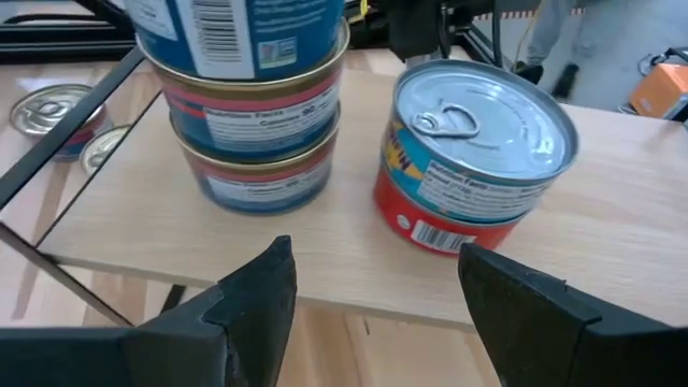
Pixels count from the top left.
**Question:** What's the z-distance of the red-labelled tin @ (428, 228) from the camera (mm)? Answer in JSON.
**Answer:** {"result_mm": 160}

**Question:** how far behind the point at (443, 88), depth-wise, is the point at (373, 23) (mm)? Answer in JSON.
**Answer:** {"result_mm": 260}

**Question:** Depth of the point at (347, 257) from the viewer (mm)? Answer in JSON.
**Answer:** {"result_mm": 172}

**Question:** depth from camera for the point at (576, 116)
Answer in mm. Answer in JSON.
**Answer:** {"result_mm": 274}

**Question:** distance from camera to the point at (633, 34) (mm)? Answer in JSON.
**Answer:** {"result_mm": 2696}

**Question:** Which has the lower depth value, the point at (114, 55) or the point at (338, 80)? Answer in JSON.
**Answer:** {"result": "point at (338, 80)"}

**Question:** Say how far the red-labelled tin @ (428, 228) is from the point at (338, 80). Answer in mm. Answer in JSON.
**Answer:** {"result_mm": 77}

